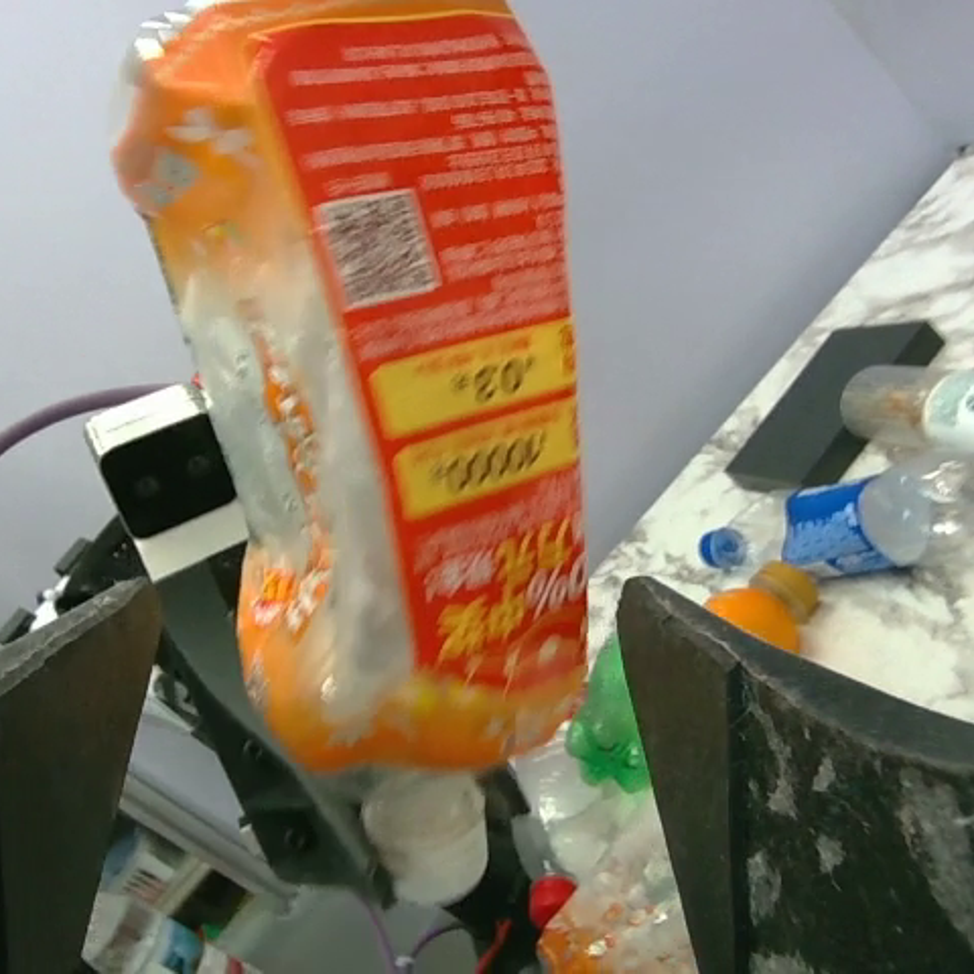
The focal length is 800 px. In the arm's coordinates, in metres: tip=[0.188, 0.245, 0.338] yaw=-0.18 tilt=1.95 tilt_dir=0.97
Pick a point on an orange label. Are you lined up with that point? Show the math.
Orange label: at (483, 386)
Spot straight below the gripper: below the image
Gap right in the image ≈ 0.042 m
Gap up in the image ≈ -0.013 m (measured parallel to the ground, though from here the point appears above the landing spot)
Image right, in the arm's axes = (cos(yaw), sin(yaw)) = (cos(-0.18), sin(-0.18)) = (0.984, -0.179)
Image up, in the arm's axes = (-sin(yaw), cos(yaw)) = (0.179, 0.984)
Move = gap right × image right + gap up × image up = 0.042 × (0.984, -0.179) + (-0.013) × (0.179, 0.984) = (0.039, -0.020) m
Goal = tip + move = (0.188, 0.245) + (0.039, -0.020) = (0.227, 0.225) m
Length of the move = √(0.039² + (-0.020)²) = 0.044 m
Lined up (within 0.02 m)? 0.044 ≥ 0.02, so no
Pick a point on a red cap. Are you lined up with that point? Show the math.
Red cap: at (552, 891)
Spot straight below the gripper: below the image
Gap right in the image ≈ -0.171 m
Gap up in the image ≈ 0.249 m
Image right, in the arm's axes = (cos(yaw), sin(yaw)) = (cos(-0.18), sin(-0.18)) = (0.984, -0.179)
Image up, in the arm's axes = (-sin(yaw), cos(yaw)) = (0.179, 0.984)
Move = gap right × image right + gap up × image up = -0.171 × (0.984, -0.179) + 0.249 × (0.179, 0.984) = (-0.124, 0.276) m
Goal = tip + move = (0.188, 0.245) + (-0.124, 0.276) = (0.064, 0.521) m
Length of the move = √((-0.124)² + 0.276²) = 0.303 m
Lined up (within 0.02 m)? 0.303 ≥ 0.02, so no
